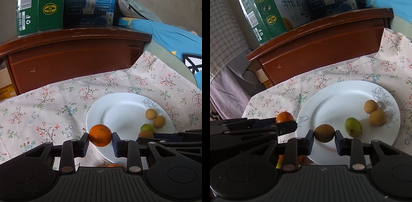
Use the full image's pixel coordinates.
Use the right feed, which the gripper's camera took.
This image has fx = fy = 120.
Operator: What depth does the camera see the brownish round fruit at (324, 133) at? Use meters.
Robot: I'd estimate 0.135 m.
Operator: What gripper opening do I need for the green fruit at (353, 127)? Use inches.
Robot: Somewhere near 1.0 in.
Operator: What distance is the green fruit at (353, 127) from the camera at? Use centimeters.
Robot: The green fruit at (353, 127) sits about 18.1 cm away.
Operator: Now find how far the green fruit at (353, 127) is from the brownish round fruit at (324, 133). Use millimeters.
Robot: My estimate is 65 mm.
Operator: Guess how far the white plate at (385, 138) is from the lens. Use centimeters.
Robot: It's roughly 16.5 cm from the lens.
